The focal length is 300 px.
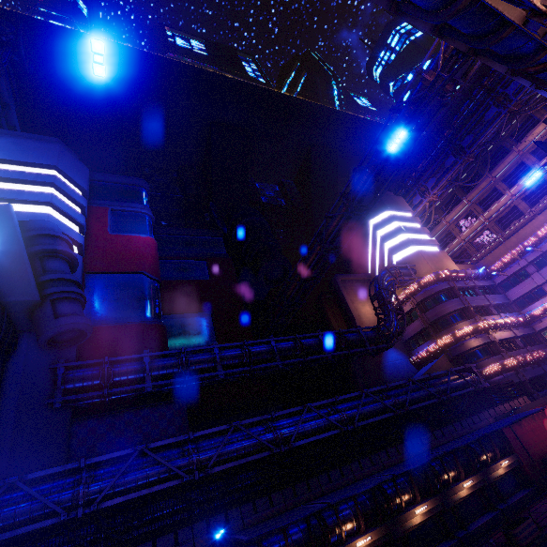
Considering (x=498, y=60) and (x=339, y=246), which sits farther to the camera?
(x=339, y=246)

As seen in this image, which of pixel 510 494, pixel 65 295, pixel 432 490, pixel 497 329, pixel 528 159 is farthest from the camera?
pixel 528 159

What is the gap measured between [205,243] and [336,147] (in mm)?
50766

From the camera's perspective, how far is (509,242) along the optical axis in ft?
138

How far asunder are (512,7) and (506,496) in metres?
31.4

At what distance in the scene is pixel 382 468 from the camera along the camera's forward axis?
20.1m

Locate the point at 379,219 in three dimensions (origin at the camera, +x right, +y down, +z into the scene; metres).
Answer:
(17.02, -8.68, 48.03)

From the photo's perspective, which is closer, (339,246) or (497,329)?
(339,246)

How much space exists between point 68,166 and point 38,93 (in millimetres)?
35629

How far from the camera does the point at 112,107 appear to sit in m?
55.7

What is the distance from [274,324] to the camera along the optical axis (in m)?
39.4

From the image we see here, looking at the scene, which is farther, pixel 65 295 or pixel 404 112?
pixel 404 112

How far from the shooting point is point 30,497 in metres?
13.5

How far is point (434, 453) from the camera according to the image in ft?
59.2

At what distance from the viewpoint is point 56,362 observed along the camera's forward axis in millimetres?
19633

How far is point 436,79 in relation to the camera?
9.52m

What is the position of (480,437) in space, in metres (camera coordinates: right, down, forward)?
(13.79, 10.92, 19.49)

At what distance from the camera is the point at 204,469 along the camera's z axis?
54.7ft

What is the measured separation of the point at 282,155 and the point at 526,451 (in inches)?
2750

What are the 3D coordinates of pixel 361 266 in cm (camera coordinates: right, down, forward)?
(1471, -106, 4978)

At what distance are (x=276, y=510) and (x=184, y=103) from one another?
6608 centimetres

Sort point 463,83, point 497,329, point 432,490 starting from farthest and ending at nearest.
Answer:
point 497,329
point 432,490
point 463,83

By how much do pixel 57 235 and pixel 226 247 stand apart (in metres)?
38.2
